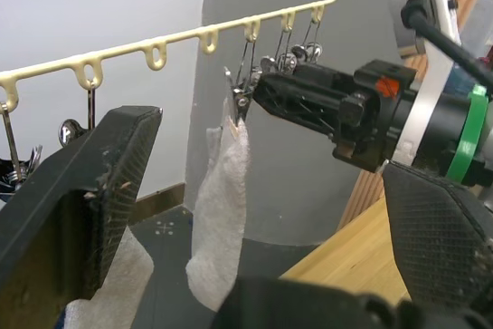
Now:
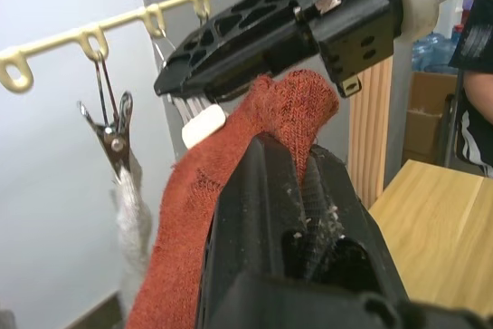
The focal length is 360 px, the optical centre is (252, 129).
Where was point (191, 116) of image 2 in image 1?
moved
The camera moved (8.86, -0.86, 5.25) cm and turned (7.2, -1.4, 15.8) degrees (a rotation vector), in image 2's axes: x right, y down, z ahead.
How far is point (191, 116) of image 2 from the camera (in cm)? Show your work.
In image 1: it moved, so can't triangulate
Depth ~ 14.5 cm
